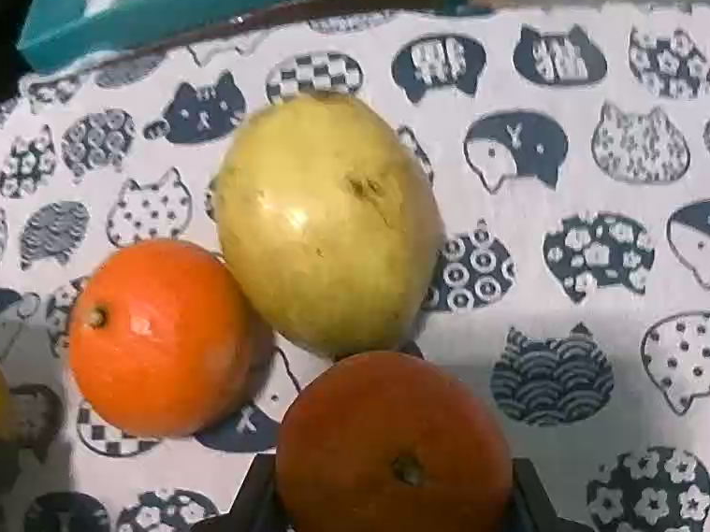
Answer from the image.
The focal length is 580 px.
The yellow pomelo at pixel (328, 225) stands 6.7 cm high.
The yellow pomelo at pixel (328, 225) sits 14.8 cm from the camera.
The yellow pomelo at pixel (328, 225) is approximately 6.1 cm in width.
